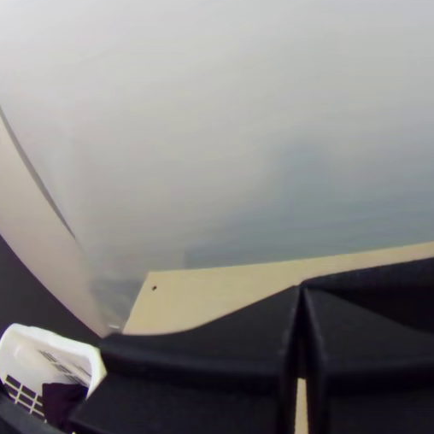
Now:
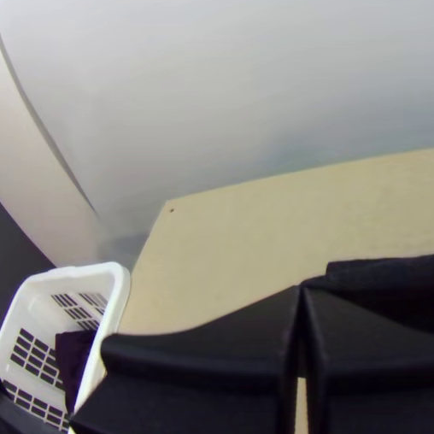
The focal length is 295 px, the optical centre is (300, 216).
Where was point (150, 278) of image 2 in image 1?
hidden
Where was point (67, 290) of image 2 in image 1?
[50, 351]
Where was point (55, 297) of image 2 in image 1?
[39, 352]
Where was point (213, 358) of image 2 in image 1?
on the gripper
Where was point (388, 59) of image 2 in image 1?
[420, 112]
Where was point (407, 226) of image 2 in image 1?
out of view
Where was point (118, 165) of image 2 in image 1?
[104, 212]
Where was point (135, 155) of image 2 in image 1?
[121, 204]
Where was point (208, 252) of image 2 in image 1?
hidden
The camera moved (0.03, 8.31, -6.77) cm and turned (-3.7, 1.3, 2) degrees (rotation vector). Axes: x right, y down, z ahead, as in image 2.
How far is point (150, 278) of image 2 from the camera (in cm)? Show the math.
In image 1: hidden, so can't triangulate
Depth by eye ≈ 30.1 cm
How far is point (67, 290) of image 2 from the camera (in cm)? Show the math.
In image 1: (50, 351)
Lens distortion: too large to triangulate
Depth by eye ≈ 37.5 cm
